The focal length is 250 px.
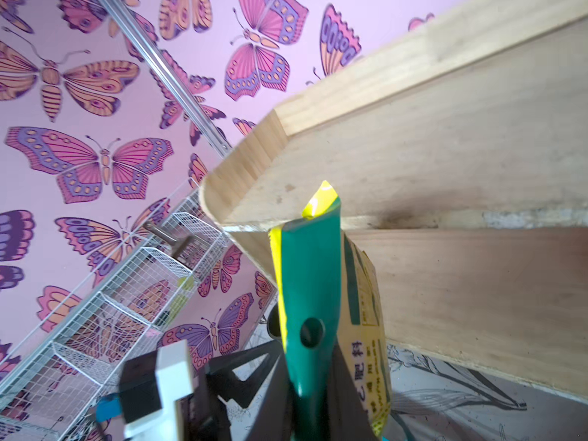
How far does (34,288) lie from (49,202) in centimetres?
16.5

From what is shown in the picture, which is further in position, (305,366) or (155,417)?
(155,417)

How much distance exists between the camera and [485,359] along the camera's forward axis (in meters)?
0.251

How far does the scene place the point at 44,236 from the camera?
567 millimetres

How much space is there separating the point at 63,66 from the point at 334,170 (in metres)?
0.702

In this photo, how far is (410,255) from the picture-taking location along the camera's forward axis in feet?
1.281

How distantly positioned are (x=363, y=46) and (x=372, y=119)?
241mm

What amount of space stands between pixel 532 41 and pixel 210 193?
34.7 cm

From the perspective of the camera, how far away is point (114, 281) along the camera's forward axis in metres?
0.621

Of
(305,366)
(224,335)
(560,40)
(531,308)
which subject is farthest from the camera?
(224,335)

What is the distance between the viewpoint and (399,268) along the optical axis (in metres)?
0.385

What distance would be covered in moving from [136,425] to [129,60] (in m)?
0.778

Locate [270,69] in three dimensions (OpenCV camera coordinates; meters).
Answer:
(-0.050, -0.314, 0.564)

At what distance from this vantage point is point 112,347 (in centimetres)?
62.3

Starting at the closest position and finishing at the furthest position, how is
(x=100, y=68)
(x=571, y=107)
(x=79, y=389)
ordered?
1. (x=571, y=107)
2. (x=79, y=389)
3. (x=100, y=68)

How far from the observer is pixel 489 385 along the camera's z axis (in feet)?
1.299

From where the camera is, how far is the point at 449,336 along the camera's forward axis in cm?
28.4

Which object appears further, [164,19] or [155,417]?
[164,19]

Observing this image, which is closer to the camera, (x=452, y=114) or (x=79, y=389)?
(x=452, y=114)

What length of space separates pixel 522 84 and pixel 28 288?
0.819 m

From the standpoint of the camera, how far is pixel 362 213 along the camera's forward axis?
0.602 ft

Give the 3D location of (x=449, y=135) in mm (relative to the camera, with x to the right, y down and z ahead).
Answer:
(118, -60, 183)

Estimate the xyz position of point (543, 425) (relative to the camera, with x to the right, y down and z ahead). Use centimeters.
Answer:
(35.2, 26.9, 33.6)
